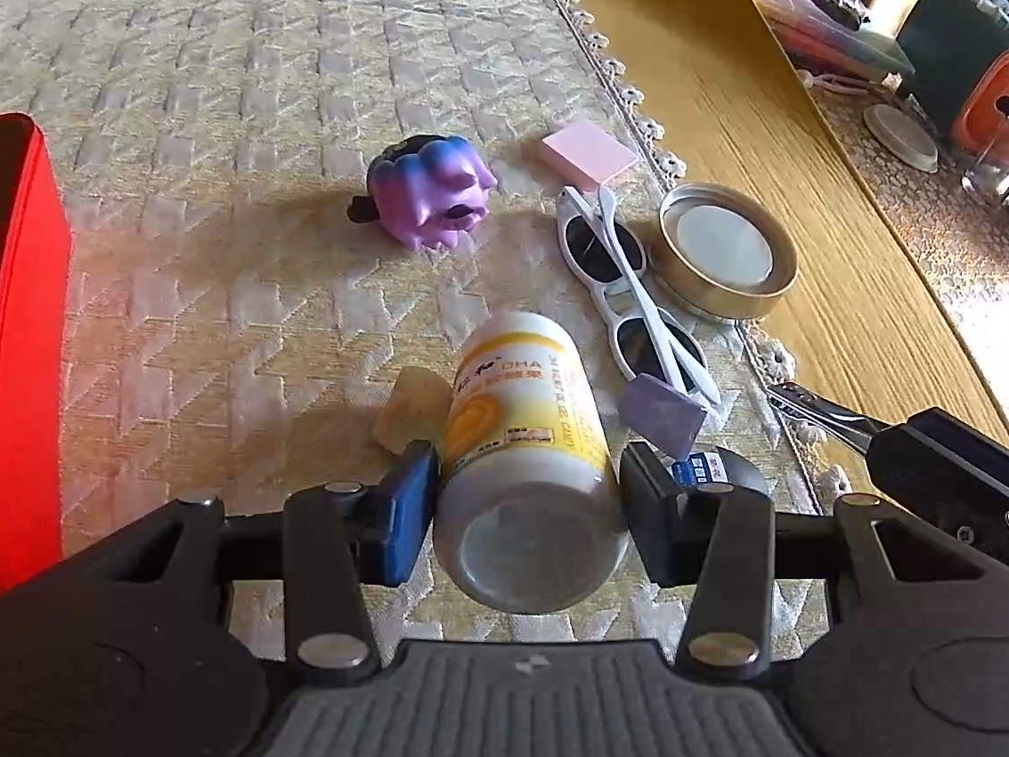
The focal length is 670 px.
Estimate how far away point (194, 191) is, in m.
0.281
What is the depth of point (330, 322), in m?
0.258
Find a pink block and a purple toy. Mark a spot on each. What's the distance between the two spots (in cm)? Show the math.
Pink block: pixel (582, 153), depth ≈ 35.3 cm
Purple toy: pixel (429, 185), depth ≈ 26.2 cm
Gap in the image plane ≈ 7.6 cm
Depth gap = 35.3 - 26.2 = 9.1 cm
Straight-line distance = sqrt(gap in the image plane^2 + depth gap^2) = sqrt(7.6^2 + 9.1^2) = 11.9 cm
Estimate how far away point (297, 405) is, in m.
0.231
